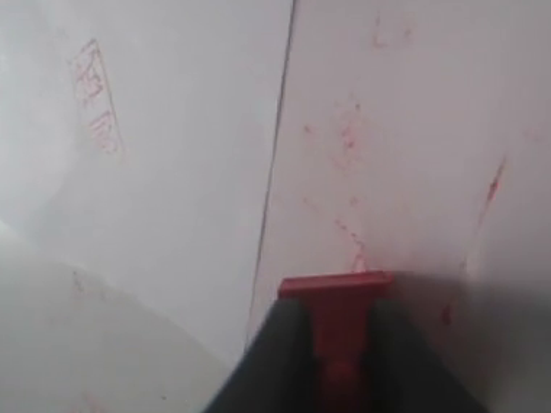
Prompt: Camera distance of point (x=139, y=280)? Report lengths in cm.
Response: 21.1

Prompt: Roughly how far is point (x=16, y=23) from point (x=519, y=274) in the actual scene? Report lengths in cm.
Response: 19.7

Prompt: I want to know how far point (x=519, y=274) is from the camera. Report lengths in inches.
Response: 5.0

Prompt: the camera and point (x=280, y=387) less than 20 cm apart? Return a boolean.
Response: true

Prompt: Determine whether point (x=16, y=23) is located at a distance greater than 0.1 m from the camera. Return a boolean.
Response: true

